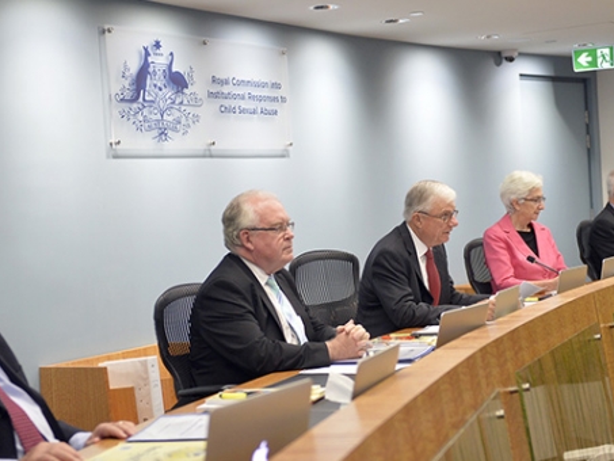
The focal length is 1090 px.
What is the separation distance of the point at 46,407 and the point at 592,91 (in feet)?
31.9

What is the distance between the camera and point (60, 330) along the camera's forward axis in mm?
5855

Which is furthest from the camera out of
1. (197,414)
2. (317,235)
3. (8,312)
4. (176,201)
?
(317,235)

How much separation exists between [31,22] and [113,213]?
45.1 inches

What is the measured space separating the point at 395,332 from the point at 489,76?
604cm

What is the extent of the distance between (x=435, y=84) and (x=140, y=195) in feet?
12.3

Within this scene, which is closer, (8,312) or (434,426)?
(434,426)

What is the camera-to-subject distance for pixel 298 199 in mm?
7656

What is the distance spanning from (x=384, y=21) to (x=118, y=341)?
10.1 ft

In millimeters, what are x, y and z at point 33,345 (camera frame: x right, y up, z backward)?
(-1424, -596, -5715)

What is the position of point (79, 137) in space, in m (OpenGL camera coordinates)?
(-1.24, 0.51, -5.99)

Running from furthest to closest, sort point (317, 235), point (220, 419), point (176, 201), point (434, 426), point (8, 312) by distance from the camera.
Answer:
point (317, 235) → point (176, 201) → point (8, 312) → point (434, 426) → point (220, 419)

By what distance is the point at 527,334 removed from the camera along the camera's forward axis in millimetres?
3091

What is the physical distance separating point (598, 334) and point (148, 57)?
3.70 meters

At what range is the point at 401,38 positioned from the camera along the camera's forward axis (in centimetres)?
875

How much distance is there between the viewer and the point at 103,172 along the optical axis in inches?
241

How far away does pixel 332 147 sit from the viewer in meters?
8.04

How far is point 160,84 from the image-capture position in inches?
256

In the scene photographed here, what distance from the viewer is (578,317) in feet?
11.7

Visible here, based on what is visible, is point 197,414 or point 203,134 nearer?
point 197,414

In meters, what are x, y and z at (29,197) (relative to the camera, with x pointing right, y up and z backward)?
(-1.43, 0.17, -5.67)

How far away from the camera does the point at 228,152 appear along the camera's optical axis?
23.0ft

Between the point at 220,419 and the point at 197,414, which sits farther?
the point at 197,414
